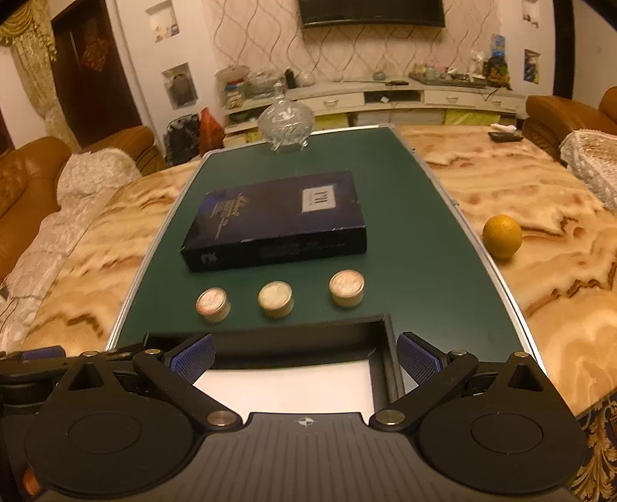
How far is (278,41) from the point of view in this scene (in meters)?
1.683

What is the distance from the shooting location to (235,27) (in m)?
1.572

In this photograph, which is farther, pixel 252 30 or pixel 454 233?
pixel 252 30

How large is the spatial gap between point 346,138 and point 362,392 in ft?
2.164

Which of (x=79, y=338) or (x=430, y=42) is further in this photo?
(x=430, y=42)

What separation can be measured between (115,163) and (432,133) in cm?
142.2

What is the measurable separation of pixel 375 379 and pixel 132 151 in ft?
5.292

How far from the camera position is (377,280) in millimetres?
371

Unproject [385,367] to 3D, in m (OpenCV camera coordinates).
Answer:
(0.077, 0.099, 0.263)

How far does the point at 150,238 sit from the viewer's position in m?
0.561

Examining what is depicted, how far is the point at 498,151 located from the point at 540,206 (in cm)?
27.2

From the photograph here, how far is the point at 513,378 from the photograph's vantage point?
0.222 feet

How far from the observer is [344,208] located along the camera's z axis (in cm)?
41.1

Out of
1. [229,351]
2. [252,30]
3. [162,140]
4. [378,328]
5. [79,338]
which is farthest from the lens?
[162,140]

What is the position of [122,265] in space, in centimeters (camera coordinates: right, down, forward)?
(-38.0, 0.0, 51.1)

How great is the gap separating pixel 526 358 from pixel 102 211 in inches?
39.66

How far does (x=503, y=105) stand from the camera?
1.655 metres

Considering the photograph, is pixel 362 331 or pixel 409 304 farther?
pixel 409 304

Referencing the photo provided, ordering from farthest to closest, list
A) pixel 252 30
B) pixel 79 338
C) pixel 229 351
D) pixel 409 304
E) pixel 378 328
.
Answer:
pixel 252 30, pixel 79 338, pixel 409 304, pixel 229 351, pixel 378 328

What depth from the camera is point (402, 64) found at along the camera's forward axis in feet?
5.921

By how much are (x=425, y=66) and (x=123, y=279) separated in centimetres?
225.1

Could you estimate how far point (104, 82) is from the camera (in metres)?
1.758

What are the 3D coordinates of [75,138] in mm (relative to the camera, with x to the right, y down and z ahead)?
(-2174, -1201, 1859)
